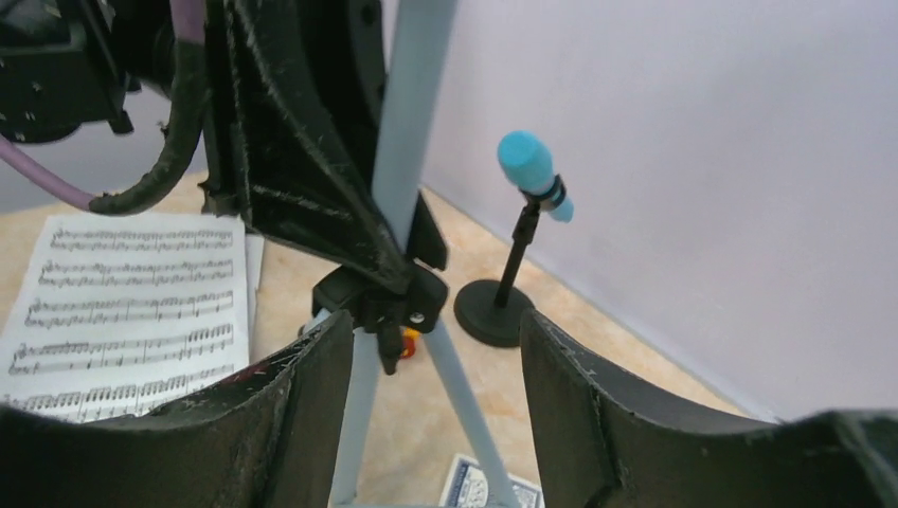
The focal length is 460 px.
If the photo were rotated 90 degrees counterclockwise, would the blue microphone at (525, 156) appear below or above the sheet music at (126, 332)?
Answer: above
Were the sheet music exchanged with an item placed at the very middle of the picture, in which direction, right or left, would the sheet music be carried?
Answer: right
